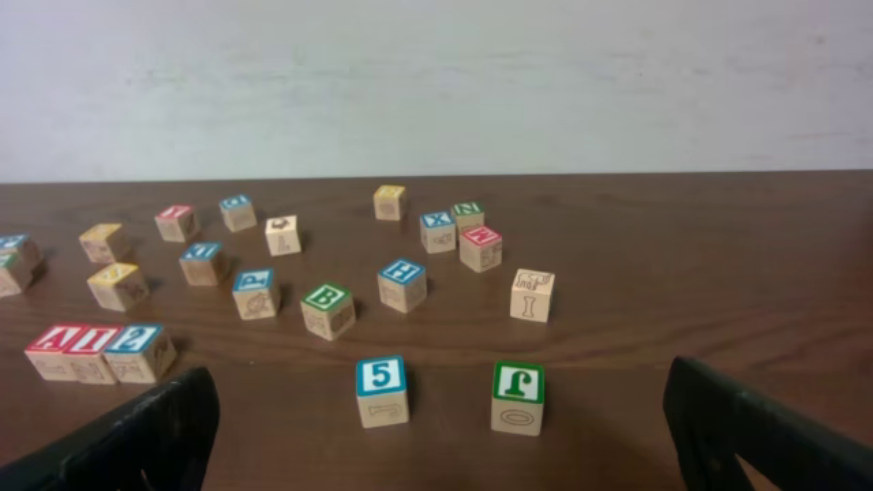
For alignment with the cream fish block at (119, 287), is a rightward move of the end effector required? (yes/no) no
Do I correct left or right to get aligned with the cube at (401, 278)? left
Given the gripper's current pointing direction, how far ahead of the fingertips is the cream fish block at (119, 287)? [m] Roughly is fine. 0.26 metres
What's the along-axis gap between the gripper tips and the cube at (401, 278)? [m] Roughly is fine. 0.25 metres
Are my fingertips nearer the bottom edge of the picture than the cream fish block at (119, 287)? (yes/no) yes
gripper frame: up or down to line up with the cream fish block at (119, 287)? down
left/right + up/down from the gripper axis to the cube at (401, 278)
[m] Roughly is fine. left: 0.03 metres, down: 0.11 metres
